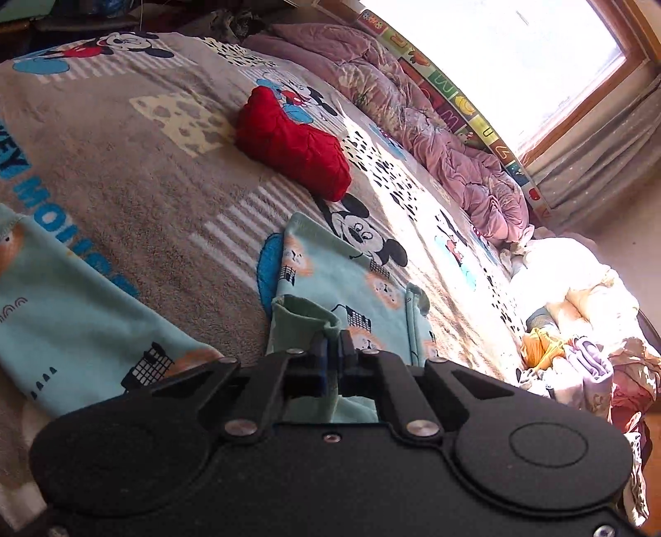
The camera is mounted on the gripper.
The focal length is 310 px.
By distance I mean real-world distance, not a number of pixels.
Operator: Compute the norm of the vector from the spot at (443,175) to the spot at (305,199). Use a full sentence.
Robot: As the crow flies, the spot at (443,175) to the spot at (305,199) is 1.11 m.
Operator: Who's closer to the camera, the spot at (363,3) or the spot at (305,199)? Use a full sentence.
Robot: Between the spot at (363,3) and the spot at (305,199), the one closer to the camera is the spot at (305,199).
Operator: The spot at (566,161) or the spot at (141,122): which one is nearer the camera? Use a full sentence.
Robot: Checking the spot at (566,161) against the spot at (141,122), the one with less depth is the spot at (141,122).
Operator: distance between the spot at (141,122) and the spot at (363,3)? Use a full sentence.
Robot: The spot at (141,122) and the spot at (363,3) sit about 1.70 m from each other.
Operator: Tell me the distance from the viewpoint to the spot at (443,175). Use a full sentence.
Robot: Seen from the camera, the spot at (443,175) lies at a depth of 1.33 m.
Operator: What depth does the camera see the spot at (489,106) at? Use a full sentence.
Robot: From the viewpoint of this photo, the spot at (489,106) is 1.46 m away.
